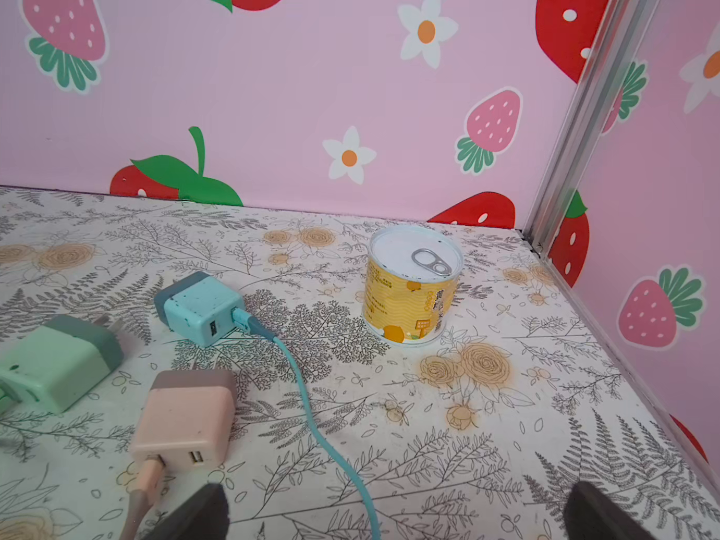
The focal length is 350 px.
1. Can I get the width of the yellow can?
1. 3.5 cm
2. 6.7 cm
2
